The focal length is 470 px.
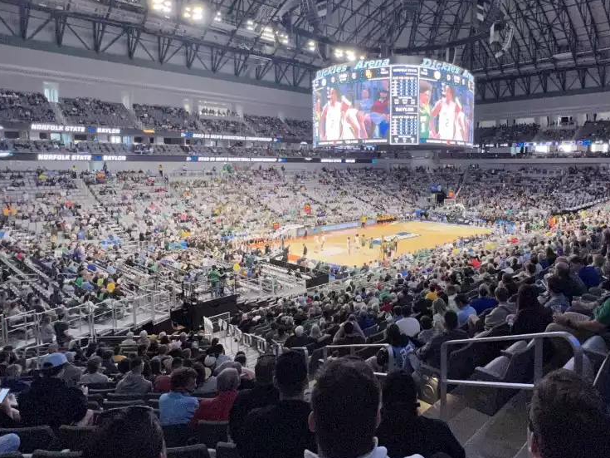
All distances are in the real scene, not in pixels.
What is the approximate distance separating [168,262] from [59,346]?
35.0ft

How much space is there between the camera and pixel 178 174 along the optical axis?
46752 mm

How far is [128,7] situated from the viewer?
34273 mm

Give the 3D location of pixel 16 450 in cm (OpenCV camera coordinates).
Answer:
(-232, 180, 446)

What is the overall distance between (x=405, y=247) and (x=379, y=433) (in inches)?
1240

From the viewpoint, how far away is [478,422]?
4.51 m

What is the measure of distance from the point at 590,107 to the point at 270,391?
5824 cm

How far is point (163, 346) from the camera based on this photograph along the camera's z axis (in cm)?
1022

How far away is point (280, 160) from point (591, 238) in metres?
42.8

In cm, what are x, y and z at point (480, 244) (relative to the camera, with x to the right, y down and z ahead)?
(953, 84, 2410)

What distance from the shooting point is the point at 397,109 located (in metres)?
27.1

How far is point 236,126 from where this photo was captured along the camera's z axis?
5113cm

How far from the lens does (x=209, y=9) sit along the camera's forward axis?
34265 millimetres

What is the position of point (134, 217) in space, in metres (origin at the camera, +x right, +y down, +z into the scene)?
(-11.98, -1.00, 36.37)

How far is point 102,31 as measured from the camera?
40.8 metres

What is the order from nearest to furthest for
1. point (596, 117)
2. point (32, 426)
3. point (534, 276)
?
point (32, 426), point (534, 276), point (596, 117)

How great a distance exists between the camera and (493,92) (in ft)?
196

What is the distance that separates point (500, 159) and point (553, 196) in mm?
15141

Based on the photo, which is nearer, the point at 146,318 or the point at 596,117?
the point at 146,318

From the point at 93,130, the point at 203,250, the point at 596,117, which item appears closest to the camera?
the point at 203,250

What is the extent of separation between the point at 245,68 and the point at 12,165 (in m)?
23.4

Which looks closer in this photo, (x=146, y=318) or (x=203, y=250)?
(x=146, y=318)
